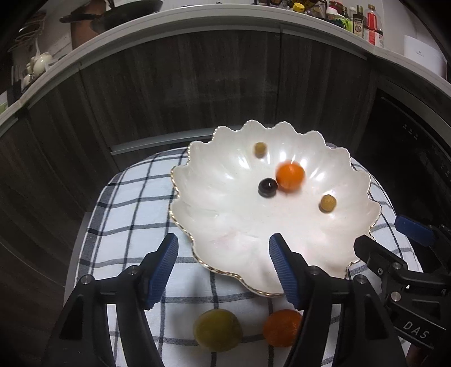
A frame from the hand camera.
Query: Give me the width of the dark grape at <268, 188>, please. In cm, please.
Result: The dark grape at <268, 188>: about 2.9 centimetres.
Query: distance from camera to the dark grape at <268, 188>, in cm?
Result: Depth: 24.8 centimetres.
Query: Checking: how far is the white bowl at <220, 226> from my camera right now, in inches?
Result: Estimated at 8.9 inches.
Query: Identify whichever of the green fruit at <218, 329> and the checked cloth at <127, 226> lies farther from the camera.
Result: The checked cloth, I'd say.
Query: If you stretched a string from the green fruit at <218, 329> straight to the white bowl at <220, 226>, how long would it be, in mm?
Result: The distance is about 134 millimetres.
